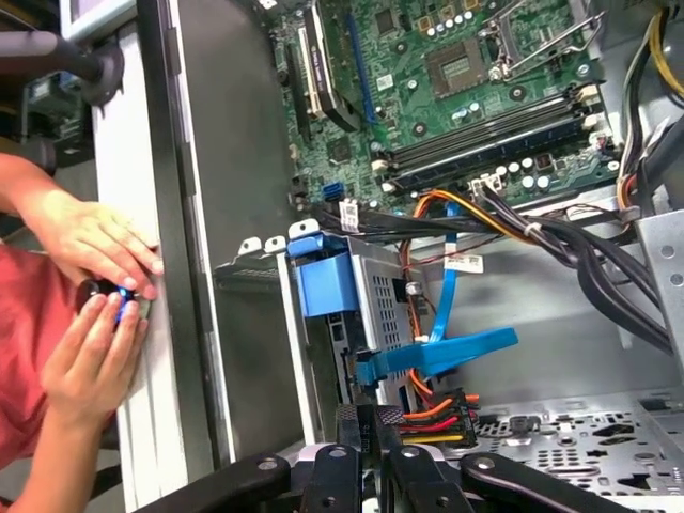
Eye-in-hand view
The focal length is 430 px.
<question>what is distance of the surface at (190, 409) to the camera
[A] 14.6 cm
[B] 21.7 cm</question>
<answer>[B] 21.7 cm</answer>
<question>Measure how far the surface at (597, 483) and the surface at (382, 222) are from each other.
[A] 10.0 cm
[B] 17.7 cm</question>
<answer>[B] 17.7 cm</answer>
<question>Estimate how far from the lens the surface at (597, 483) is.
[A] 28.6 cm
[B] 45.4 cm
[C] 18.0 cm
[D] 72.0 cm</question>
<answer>[C] 18.0 cm</answer>
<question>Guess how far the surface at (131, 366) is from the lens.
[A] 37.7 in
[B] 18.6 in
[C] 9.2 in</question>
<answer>[B] 18.6 in</answer>
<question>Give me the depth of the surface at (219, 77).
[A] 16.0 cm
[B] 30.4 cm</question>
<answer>[B] 30.4 cm</answer>
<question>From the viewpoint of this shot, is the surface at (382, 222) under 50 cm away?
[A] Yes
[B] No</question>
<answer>[A] Yes</answer>
